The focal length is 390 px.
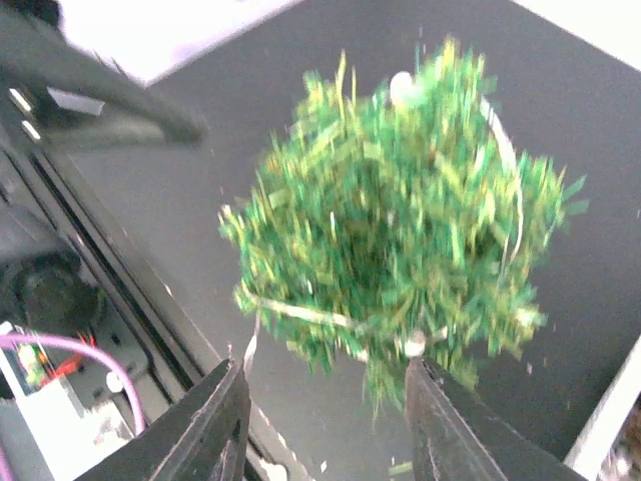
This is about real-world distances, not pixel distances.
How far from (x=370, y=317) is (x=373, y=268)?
27mm

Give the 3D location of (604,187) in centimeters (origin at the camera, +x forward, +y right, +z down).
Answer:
(47.5, 35.3, -6.6)

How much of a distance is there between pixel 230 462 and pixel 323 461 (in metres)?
0.311

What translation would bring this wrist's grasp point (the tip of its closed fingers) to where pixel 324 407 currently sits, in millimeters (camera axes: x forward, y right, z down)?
(277, 4, 124)

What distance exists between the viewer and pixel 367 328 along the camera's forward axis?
0.662 feet

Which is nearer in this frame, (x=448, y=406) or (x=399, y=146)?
(x=448, y=406)

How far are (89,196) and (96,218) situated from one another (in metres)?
0.035

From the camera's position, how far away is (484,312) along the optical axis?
184 mm

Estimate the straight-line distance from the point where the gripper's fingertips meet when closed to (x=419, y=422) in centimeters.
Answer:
2.3

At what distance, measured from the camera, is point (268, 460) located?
1.165 feet

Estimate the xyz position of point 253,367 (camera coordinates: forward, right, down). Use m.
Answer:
(0.389, -0.062, 0.125)

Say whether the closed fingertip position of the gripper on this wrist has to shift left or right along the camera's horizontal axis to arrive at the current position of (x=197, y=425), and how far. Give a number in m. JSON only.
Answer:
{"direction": "left", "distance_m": 0.022}

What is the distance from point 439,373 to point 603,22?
0.719m

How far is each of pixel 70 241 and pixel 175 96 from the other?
0.800 ft

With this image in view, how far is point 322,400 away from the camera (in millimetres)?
375

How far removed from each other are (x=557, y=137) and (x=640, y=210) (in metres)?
0.131

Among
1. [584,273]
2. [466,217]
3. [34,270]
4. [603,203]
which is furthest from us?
[603,203]

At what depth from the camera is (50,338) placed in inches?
14.50

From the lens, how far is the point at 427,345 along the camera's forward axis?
20.0 centimetres

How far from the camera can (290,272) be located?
19.9 centimetres

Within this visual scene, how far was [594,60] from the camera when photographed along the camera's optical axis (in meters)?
0.572

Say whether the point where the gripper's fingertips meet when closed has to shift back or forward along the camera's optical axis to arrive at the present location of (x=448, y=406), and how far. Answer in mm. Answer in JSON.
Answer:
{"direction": "back", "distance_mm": 28}

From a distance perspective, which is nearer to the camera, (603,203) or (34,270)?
(34,270)

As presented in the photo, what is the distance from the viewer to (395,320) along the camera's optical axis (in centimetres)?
18.9

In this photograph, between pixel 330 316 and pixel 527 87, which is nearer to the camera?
pixel 330 316

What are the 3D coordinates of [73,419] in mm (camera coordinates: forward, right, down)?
(366, -230, 168)

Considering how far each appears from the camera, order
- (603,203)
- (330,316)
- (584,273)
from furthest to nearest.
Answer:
1. (603,203)
2. (584,273)
3. (330,316)
